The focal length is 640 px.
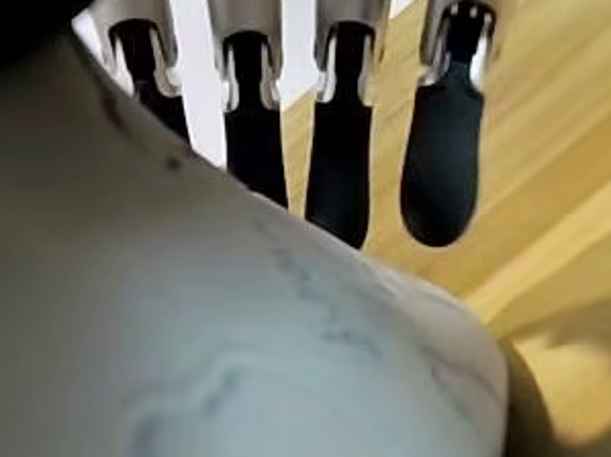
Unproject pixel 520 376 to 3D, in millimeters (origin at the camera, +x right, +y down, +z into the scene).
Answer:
(43, 30, 139)

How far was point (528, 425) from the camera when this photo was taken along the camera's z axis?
119 mm

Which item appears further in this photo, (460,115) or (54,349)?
(460,115)

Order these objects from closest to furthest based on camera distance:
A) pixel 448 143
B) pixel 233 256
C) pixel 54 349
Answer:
1. pixel 54 349
2. pixel 233 256
3. pixel 448 143

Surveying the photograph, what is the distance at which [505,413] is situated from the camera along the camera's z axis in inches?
4.71

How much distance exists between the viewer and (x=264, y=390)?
0.227ft

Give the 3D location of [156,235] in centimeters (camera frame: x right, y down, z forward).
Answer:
(-1.7, 0.1, 7.2)

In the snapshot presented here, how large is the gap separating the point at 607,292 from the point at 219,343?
0.11 metres

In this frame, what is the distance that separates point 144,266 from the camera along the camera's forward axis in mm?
68

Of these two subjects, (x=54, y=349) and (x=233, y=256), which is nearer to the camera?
(x=54, y=349)

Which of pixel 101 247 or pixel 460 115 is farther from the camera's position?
pixel 460 115

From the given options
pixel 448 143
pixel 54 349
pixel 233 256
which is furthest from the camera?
pixel 448 143

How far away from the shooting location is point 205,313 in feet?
0.23

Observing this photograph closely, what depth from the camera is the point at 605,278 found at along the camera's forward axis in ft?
0.50

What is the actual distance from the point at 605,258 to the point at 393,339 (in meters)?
0.09

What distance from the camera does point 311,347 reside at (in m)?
0.08

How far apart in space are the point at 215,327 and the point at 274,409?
0.01 m

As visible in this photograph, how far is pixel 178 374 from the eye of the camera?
65 mm

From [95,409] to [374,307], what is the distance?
0.149ft

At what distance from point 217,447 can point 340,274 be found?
35 millimetres

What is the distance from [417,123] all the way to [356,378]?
6.1 cm

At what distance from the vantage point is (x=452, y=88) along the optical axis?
4.73 inches

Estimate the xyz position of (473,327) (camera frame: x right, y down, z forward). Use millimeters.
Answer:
(30, 18, 122)
